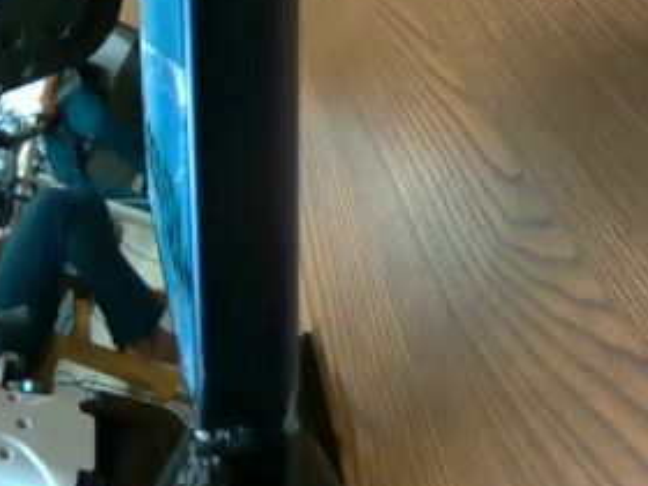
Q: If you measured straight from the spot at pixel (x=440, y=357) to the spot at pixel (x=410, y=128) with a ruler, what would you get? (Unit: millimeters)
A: I'd say 179 millimeters.
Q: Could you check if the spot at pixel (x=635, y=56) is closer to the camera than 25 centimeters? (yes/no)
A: no
